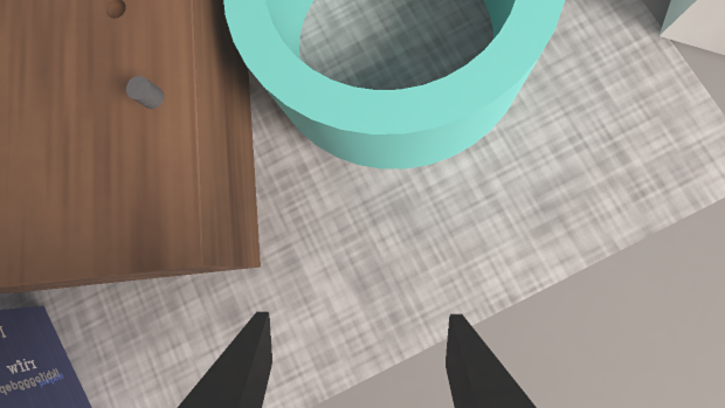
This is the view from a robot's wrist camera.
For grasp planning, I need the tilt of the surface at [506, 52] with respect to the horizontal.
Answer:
0 deg
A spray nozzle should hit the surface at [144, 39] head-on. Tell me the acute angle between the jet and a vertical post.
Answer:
0 deg
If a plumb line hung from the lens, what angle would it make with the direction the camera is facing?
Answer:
9 deg
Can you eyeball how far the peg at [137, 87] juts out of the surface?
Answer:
0.8 cm
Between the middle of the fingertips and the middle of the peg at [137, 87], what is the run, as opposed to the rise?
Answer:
8.9 cm
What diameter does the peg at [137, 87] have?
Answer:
0.7 cm
